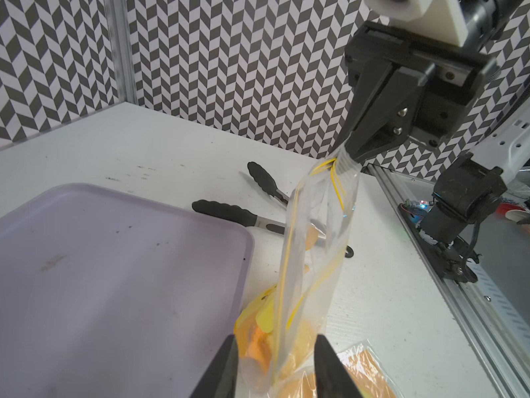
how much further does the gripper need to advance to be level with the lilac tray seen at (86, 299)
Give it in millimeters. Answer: 94 mm
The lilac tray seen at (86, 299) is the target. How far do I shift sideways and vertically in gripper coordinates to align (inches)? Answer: left 6.8 in, then down 3.1 in
